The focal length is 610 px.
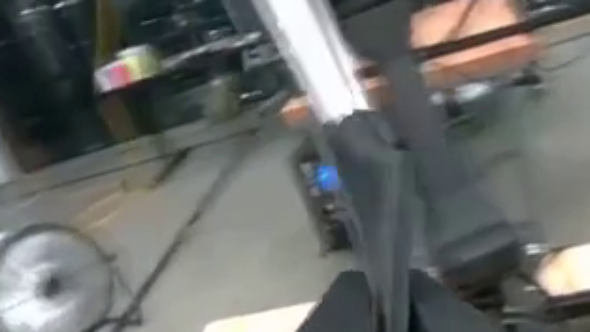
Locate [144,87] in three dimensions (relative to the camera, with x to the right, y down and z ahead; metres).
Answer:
(-1.180, -0.612, 4.960)

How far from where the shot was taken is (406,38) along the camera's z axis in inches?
22.49

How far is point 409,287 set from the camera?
9.3cm

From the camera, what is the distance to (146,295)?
10.467 ft

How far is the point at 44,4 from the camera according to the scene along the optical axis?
5.129 m

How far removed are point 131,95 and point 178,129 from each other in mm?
506

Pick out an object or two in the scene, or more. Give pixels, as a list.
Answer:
- slim utensil (298,19)

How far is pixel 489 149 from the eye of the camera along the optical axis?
10.200 ft

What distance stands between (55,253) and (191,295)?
0.647m

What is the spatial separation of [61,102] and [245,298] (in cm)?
330.7

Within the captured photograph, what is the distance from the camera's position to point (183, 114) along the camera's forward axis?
5.386 m

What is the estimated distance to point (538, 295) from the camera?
0.611m

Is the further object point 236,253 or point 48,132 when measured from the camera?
point 48,132

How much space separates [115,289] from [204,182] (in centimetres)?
167.0

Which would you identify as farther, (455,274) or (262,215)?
(262,215)

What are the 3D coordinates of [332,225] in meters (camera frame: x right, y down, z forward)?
(0.178, 0.276, 2.818)

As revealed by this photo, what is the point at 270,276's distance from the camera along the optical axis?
9.522ft

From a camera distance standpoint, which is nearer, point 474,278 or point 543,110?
point 474,278
